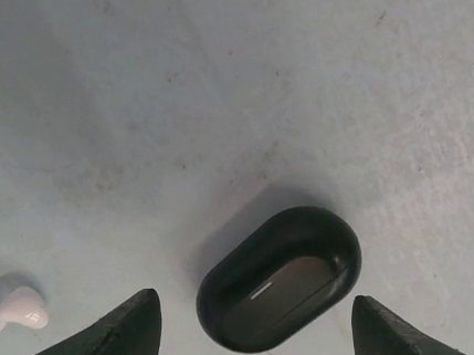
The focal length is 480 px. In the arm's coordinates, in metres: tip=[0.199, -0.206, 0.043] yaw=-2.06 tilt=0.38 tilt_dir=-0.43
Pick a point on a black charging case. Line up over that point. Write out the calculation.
Black charging case: pixel (286, 274)
Going straight down, the gripper lands at: (253, 280)
Error right in the picture ≈ 0.011 m
Error up in the picture ≈ 0.003 m
Picture right, in the arm's axes = (cos(yaw), sin(yaw)) = (cos(-2.06), sin(-2.06)) = (-0.470, -0.883)
Picture up, in the arm's axes = (-sin(yaw), cos(yaw)) = (0.883, -0.470)
Move = error right × picture right + error up × picture up = 0.011 × (-0.470, -0.883) + 0.003 × (0.883, -0.470) = (-0.003, -0.011) m
Target = tip + move = (0.199, -0.206) + (-0.003, -0.011) = (0.196, -0.217) m
Length of the move = √((-0.003)² + (-0.011)²) = 0.011 m
Lined up before the move (within 0.02 m)? 0.011 < 0.02, so yes
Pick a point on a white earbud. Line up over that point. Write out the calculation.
White earbud: pixel (20, 311)
Going straight down, the gripper lands at: (253, 280)
Error right in the picture ≈ -0.092 m
Error up in the picture ≈ -0.023 m
Picture right, in the arm's axes = (cos(yaw), sin(yaw)) = (cos(-2.06), sin(-2.06)) = (-0.470, -0.883)
Picture up, in the arm's axes = (-sin(yaw), cos(yaw)) = (0.883, -0.470)
Move = error right × picture right + error up × picture up = -0.092 × (-0.470, -0.883) + (-0.023) × (0.883, -0.470) = (0.023, 0.092) m
Target = tip + move = (0.199, -0.206) + (0.023, 0.092) = (0.222, -0.114) m
Length of the move = √(0.023² + 0.092²) = 0.095 m
Lined up before the move (within 0.02 m)? 0.095 ≥ 0.02, so no
